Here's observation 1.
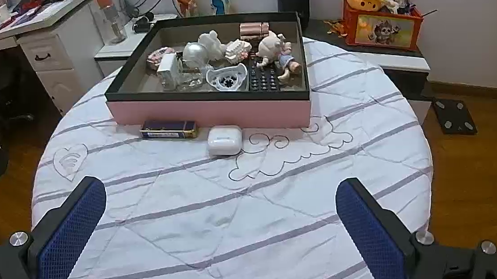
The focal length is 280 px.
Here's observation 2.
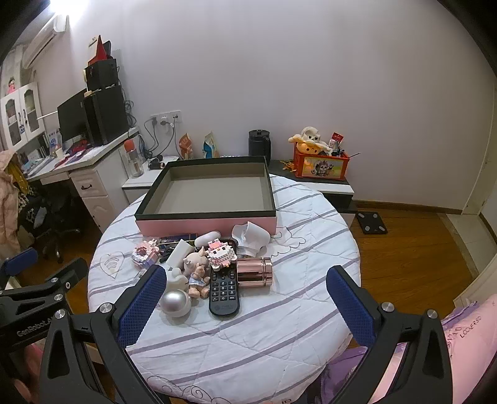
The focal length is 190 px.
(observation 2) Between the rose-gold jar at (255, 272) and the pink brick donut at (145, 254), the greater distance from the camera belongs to the pink brick donut.
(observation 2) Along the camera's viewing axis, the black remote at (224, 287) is 10.8 in out.
